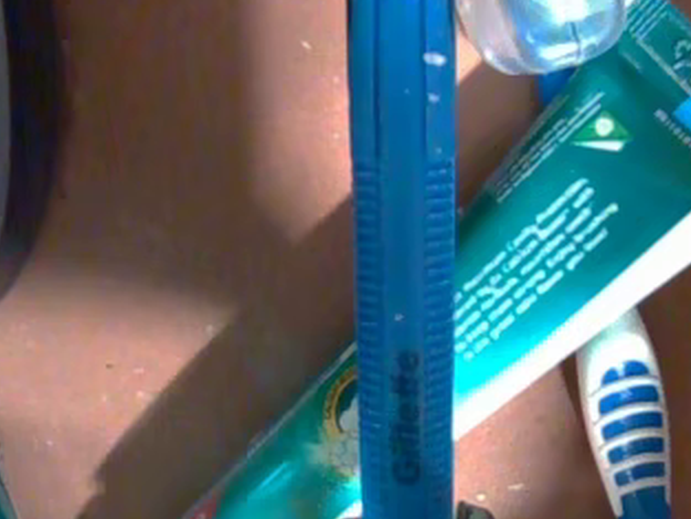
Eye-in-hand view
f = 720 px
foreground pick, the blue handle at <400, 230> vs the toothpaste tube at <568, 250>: the blue handle
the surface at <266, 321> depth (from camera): 12.8 centimetres
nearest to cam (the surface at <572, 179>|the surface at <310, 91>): the surface at <572, 179>
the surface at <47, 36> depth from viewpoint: 12.0 centimetres
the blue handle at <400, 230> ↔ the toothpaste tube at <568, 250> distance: 4.3 centimetres
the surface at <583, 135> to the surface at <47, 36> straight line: 8.6 centimetres
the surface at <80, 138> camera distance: 12.4 centimetres
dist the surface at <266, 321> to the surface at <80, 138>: 4.4 centimetres
